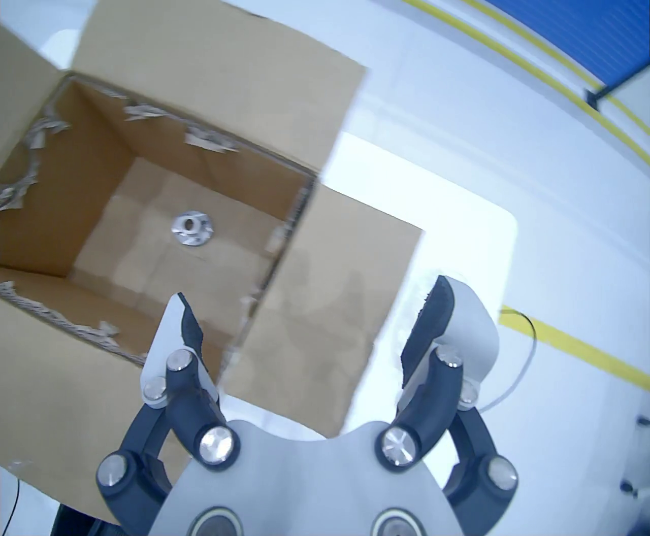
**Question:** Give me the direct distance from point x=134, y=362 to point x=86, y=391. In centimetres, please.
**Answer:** 4.1 cm

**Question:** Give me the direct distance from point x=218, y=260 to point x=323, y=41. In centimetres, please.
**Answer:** 146.2 cm

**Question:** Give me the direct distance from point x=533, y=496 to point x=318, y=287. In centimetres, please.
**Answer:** 154.8 cm

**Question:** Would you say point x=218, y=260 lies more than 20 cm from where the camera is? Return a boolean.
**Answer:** true

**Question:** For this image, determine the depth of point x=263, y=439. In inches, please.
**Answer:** 2.4 in

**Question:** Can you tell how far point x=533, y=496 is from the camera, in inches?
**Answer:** 38.3 in

